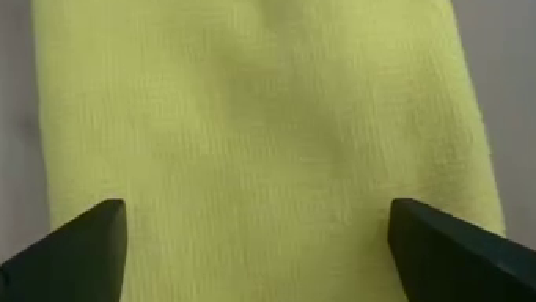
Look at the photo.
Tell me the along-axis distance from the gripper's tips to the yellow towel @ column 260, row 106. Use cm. 2.2 cm
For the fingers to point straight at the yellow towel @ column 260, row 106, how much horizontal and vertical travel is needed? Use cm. left by 0.2 cm, then up by 1.8 cm
